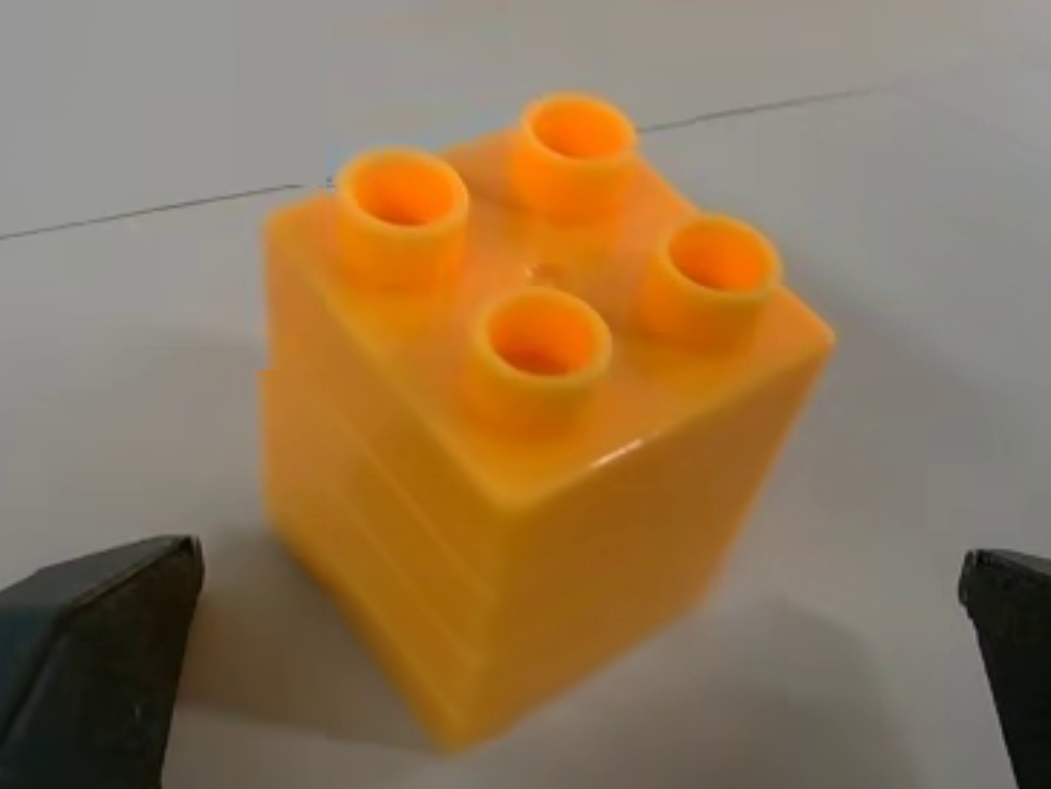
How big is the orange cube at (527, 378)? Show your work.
True size ≈ 4.9 cm
Opposite edges: (289, 541), (750, 228)
Apparent size = √((750 − 289)² + (541 − 228)²) = 557 px
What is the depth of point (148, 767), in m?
0.086
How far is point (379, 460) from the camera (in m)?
0.086
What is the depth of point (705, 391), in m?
0.081
